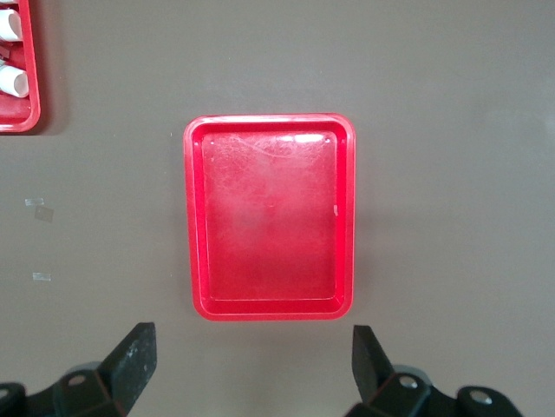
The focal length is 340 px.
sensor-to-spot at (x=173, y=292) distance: 58.6 centimeters
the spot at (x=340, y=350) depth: 59.8 centimeters
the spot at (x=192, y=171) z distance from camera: 52.3 centimeters
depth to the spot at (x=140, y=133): 54.6 centimeters
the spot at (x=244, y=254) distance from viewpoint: 57.2 centimeters
